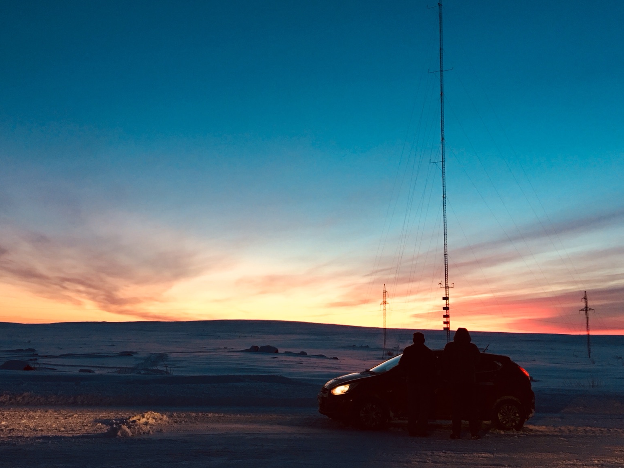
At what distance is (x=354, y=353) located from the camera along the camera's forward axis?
2255 inches

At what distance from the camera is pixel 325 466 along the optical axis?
8.24m

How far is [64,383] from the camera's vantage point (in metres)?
19.9

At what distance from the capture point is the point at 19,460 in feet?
27.0

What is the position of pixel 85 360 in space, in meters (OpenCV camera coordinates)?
(-14.94, 8.35, 39.33)

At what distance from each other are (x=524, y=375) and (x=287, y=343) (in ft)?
227

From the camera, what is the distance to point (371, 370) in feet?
42.4

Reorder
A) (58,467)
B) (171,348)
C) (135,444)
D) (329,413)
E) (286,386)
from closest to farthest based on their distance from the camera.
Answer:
1. (58,467)
2. (135,444)
3. (329,413)
4. (286,386)
5. (171,348)

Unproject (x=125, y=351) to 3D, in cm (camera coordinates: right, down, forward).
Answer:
(-1549, 980, 4968)

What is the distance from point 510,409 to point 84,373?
18896 millimetres

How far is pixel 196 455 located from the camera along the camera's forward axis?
8.76 m

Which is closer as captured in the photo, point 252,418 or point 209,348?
point 252,418

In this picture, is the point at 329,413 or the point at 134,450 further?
the point at 329,413

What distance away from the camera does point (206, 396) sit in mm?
17904

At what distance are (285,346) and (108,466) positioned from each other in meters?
65.4

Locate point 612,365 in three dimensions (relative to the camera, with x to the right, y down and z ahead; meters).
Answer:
(22.50, 9.82, 45.91)

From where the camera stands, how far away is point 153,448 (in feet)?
30.4

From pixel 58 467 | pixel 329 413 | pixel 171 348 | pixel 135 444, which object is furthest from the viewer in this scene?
pixel 171 348

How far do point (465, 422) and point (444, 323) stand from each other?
13.6 metres

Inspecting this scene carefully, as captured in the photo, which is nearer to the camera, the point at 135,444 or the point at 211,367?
the point at 135,444

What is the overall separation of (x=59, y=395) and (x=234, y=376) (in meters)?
7.23

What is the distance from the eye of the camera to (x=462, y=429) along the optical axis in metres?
12.2

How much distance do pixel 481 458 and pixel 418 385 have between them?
8.14 feet
